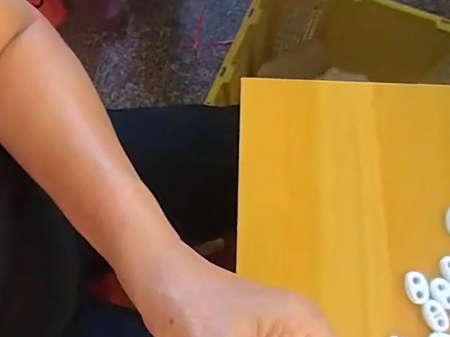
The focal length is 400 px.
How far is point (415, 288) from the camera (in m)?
0.290
